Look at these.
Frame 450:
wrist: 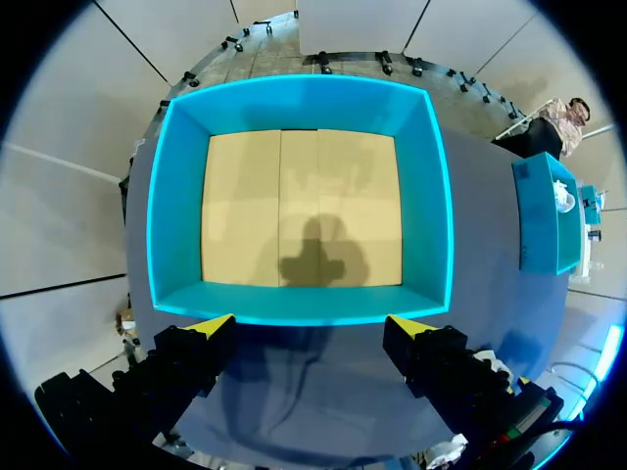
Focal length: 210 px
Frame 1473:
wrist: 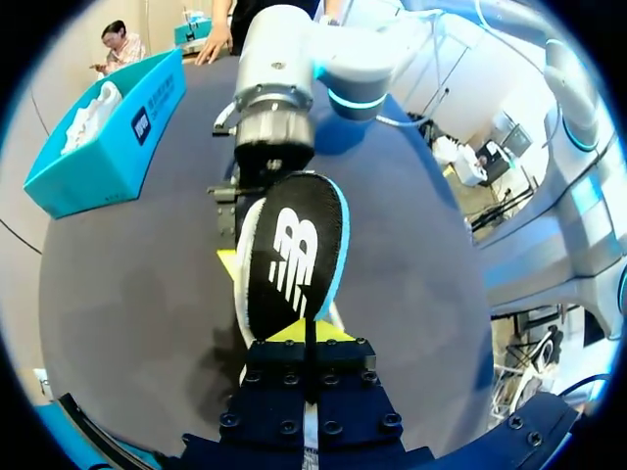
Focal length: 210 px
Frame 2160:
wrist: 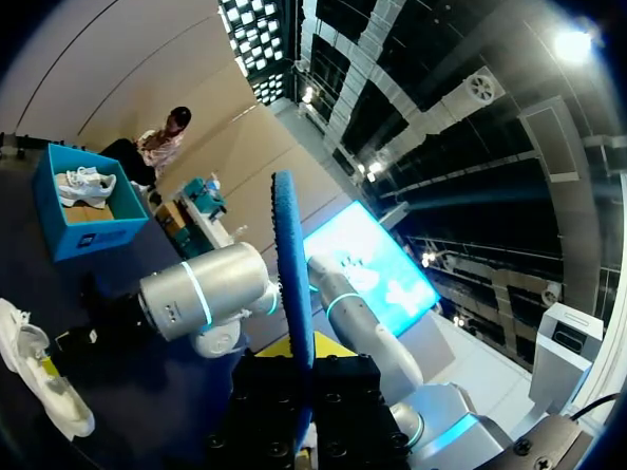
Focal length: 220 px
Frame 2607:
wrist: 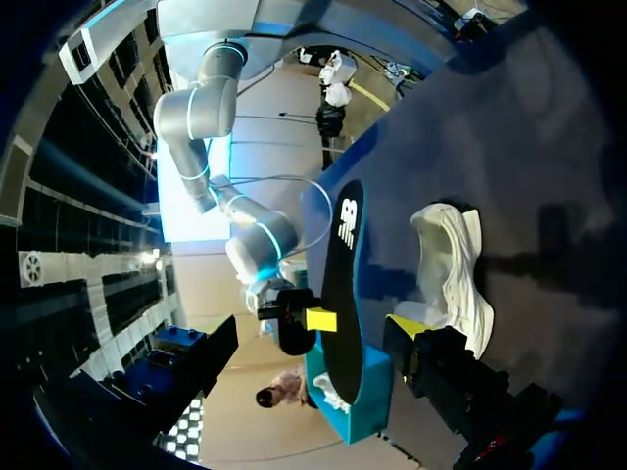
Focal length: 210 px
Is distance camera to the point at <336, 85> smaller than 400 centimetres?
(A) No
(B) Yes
B
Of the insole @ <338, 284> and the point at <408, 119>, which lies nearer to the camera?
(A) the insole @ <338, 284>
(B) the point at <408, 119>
A
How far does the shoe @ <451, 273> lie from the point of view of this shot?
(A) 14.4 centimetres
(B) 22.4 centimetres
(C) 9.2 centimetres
B
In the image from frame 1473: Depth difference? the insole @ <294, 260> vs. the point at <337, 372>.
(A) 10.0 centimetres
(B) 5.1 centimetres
B
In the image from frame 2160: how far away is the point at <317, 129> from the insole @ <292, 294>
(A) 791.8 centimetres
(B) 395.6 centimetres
A
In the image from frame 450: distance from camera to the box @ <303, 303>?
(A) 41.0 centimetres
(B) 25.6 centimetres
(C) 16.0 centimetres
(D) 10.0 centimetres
B
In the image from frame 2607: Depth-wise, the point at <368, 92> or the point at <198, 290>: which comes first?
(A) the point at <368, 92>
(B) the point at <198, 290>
A
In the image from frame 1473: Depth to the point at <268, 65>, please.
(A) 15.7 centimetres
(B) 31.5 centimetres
A
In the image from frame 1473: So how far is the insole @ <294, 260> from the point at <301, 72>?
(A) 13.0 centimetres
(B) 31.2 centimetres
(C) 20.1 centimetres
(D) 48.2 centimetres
C
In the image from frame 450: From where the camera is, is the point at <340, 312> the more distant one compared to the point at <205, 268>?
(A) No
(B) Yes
A
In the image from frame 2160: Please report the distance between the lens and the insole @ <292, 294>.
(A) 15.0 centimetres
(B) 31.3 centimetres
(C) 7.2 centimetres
C
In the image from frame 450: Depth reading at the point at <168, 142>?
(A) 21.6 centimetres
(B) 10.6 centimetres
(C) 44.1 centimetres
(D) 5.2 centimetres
A
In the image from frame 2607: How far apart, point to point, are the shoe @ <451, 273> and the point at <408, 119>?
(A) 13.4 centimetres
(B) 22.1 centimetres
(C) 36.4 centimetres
C
